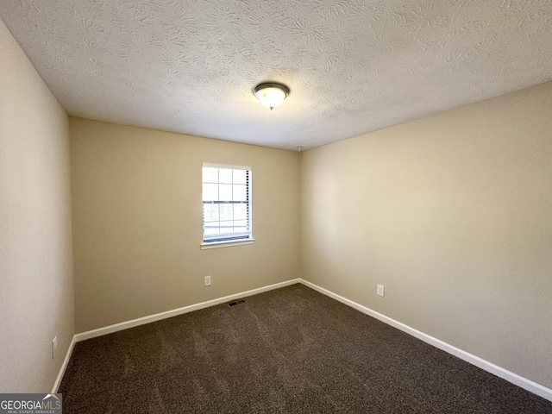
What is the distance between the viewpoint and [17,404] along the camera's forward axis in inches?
48.2

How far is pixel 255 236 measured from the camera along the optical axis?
3594 millimetres

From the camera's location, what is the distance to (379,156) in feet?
9.16

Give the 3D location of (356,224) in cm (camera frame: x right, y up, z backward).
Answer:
(111, -24, -310)

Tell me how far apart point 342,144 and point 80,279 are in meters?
3.58

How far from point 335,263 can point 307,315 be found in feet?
2.94

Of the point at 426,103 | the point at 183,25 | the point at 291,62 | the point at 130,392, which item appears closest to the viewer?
the point at 183,25

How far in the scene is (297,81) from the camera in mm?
1672

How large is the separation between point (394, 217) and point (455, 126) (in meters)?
1.08

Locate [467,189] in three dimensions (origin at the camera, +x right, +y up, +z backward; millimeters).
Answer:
(1763, 163, -2078)

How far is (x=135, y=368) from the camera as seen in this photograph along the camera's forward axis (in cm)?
198

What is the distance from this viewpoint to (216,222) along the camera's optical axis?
333cm

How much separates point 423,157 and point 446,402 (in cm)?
211

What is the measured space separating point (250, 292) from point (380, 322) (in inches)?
72.8

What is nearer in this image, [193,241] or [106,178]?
[106,178]

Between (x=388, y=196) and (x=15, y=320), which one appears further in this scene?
(x=388, y=196)

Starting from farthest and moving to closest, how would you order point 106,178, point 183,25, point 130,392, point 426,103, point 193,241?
point 193,241, point 106,178, point 426,103, point 130,392, point 183,25

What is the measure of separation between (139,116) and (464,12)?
8.54ft

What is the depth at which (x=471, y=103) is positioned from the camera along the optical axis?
2.03m

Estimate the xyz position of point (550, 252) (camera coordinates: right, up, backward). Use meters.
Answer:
(2.04, -0.34, -1.67)

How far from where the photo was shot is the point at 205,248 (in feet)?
10.4

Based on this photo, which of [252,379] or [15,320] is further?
[252,379]

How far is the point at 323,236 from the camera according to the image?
362cm
